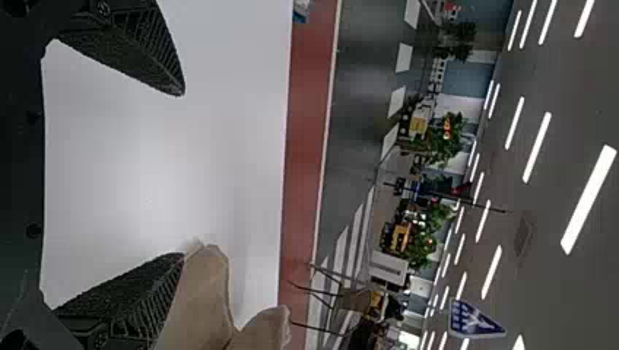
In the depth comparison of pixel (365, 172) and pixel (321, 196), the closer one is pixel (321, 196).
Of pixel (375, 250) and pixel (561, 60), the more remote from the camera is pixel (375, 250).
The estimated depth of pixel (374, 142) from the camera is 19.9 ft.
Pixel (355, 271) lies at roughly 22.4 ft from the camera.
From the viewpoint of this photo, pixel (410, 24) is 22.7 ft away.
